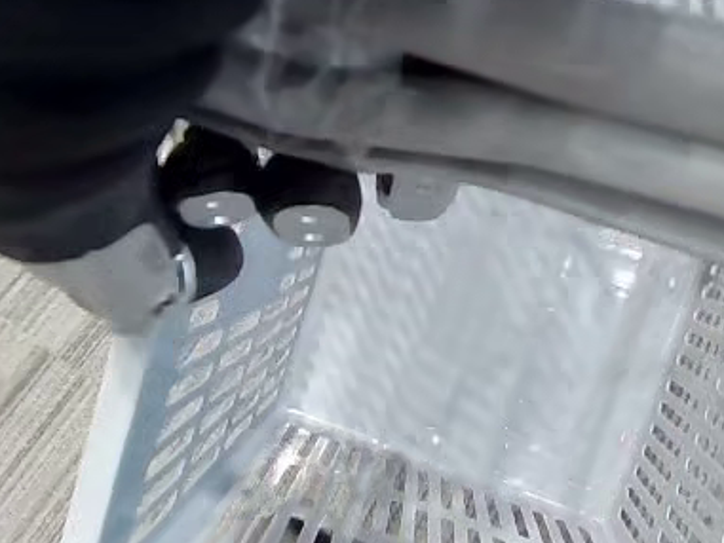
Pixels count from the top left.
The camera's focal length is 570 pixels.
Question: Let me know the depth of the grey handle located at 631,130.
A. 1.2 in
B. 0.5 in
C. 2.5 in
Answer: C

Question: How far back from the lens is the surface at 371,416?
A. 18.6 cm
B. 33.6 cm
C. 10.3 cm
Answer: B

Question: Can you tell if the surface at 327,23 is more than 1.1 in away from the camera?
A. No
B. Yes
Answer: B

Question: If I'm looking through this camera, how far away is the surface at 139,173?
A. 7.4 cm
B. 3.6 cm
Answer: A

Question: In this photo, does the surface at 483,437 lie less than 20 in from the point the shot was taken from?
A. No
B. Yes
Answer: B

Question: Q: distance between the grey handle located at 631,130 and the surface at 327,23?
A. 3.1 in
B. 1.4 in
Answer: B

